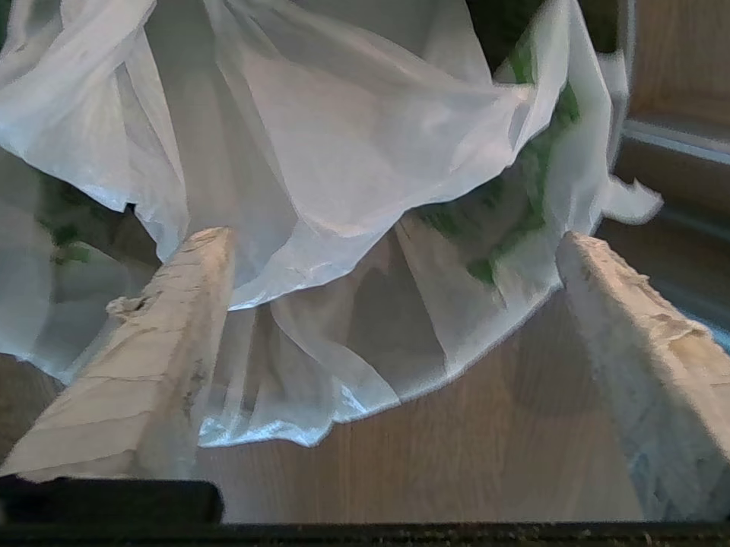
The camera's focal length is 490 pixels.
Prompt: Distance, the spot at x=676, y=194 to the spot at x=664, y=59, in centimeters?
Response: Straight line: 15.1 cm.

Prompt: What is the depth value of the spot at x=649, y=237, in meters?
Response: It's about 0.493 m away.

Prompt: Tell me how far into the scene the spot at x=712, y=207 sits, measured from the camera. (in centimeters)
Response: 44.3 cm, roughly.

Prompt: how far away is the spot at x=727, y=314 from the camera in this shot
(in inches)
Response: Close to 17.1 in.

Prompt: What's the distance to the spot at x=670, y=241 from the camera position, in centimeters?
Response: Estimated at 47.7 cm.

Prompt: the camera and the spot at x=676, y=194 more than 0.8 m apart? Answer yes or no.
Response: no

